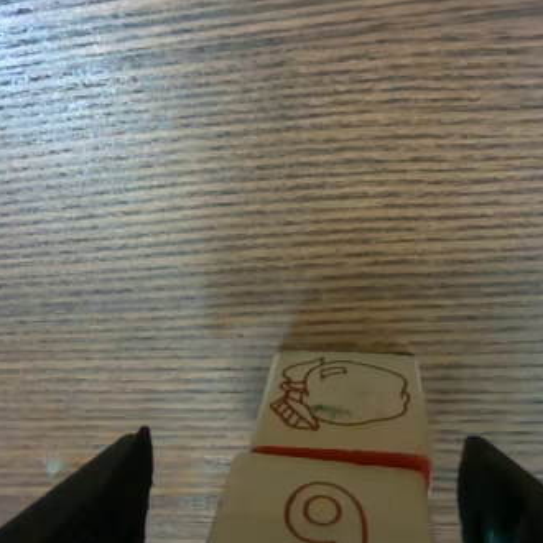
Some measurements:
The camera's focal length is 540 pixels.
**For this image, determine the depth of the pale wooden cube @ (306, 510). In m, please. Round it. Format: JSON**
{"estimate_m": 0.07}

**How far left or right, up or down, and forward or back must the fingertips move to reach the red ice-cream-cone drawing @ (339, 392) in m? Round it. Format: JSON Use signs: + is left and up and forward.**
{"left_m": -0.01, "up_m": 0.01, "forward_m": 0.01}

